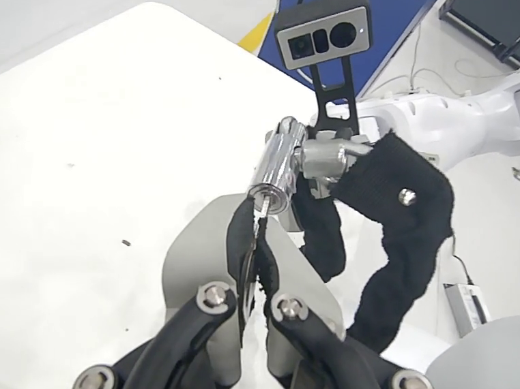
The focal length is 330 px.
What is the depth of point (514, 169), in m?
2.24
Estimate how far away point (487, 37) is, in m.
3.38
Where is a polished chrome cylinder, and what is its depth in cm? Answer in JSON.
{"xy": [273, 180], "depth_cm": 13.3}
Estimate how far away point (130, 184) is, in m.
0.44
